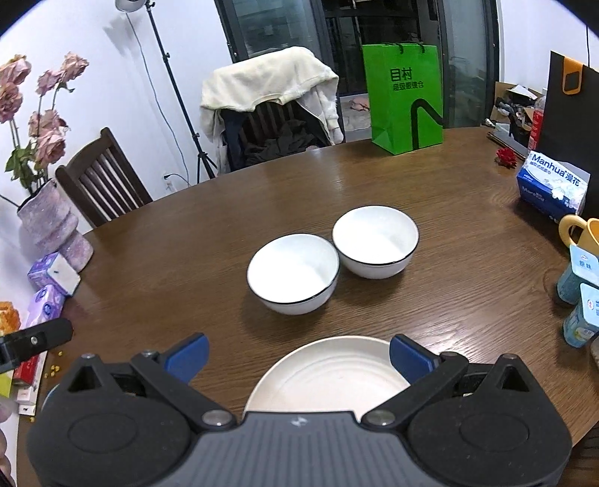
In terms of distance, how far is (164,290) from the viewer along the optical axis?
0.457 metres

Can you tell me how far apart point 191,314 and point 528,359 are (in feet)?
1.602

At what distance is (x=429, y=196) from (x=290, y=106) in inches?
42.12

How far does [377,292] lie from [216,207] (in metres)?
0.413

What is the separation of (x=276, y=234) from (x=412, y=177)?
1.044ft

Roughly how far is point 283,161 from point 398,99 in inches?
13.18

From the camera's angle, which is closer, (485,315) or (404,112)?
(485,315)

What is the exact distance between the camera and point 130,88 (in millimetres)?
1127

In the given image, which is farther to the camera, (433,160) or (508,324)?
(433,160)

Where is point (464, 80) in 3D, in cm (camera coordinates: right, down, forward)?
(154.5, -178.9, 182.7)

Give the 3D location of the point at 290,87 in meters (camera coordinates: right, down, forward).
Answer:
(-0.049, -0.892, 1.153)

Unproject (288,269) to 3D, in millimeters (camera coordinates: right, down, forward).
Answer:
(-16, -2, 398)

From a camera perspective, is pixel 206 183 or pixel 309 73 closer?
pixel 206 183

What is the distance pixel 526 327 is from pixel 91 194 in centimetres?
123.3

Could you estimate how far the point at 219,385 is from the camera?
32.4 centimetres

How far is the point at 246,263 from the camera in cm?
46.1

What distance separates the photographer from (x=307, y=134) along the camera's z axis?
4.324ft

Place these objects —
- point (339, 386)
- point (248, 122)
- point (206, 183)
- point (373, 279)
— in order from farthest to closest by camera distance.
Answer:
point (248, 122) > point (206, 183) > point (373, 279) > point (339, 386)

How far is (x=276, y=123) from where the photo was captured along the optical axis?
4.253 ft

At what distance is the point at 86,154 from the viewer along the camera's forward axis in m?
0.754

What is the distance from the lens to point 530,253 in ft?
1.152

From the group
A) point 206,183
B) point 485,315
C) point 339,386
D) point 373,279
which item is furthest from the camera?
point 206,183

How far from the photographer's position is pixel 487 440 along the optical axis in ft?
0.134
